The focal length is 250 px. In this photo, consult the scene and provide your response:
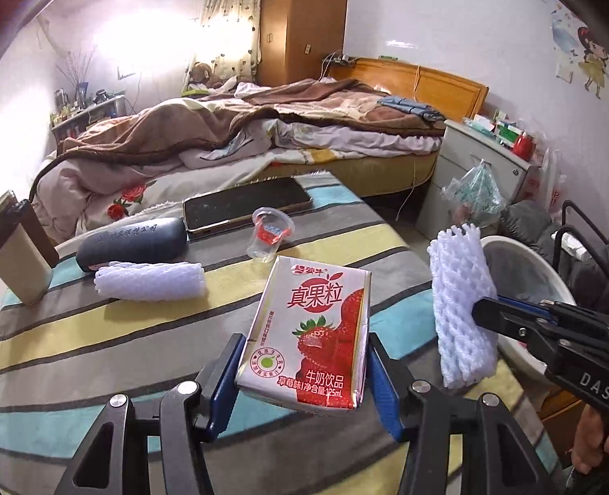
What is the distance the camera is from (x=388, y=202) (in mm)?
1200

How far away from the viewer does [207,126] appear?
2.411ft

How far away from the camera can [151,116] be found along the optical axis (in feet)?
2.047

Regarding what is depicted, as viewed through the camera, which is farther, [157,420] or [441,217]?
[441,217]

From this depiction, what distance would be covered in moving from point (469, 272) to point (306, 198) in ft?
0.738

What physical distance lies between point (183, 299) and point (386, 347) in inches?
7.03

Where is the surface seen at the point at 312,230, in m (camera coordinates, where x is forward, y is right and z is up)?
(0.283, 0.009, 0.020)

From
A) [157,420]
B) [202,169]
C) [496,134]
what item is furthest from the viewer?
[496,134]

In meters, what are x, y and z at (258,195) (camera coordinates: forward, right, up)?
(0.320, -0.060, 0.069)

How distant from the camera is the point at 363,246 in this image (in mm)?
263

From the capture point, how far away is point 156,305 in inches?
7.64

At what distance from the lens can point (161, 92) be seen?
1.906 meters

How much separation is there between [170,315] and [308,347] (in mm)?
148

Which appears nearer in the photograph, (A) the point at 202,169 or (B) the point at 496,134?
(A) the point at 202,169

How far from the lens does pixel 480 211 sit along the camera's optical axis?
0.773 metres

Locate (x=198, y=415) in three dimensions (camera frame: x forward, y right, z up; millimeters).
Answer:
(61, -34, -53)

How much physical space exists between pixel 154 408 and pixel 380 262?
0.747 ft

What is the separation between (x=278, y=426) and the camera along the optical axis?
0.131 meters

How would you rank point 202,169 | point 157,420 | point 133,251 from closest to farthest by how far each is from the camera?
point 157,420
point 133,251
point 202,169

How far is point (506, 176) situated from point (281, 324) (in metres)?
0.987

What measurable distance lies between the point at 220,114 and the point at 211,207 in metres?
0.679

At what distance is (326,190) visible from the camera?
0.353 m

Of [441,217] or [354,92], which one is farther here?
[354,92]
